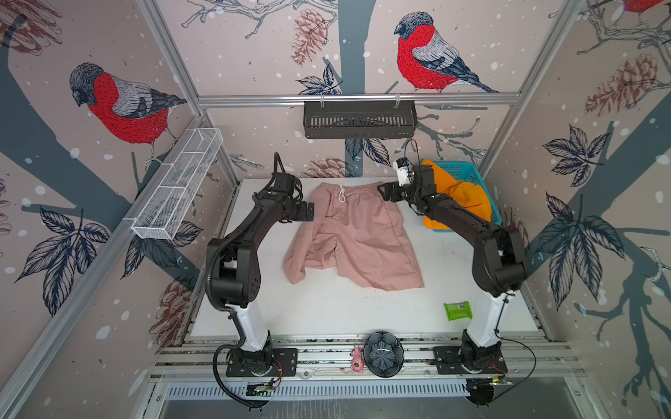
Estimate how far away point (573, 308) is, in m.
0.743
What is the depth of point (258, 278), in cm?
54.1
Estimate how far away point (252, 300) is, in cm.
52.1
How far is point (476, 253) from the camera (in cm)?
54.1
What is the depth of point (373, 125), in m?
1.068
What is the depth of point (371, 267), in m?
0.914
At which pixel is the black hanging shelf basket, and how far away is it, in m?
(396, 119), 0.955 m
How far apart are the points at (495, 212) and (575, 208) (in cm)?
26.5
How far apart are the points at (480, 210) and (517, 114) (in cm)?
39.9
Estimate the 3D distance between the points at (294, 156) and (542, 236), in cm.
100.7
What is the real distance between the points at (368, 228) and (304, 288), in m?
0.334
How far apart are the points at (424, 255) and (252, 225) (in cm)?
66.7
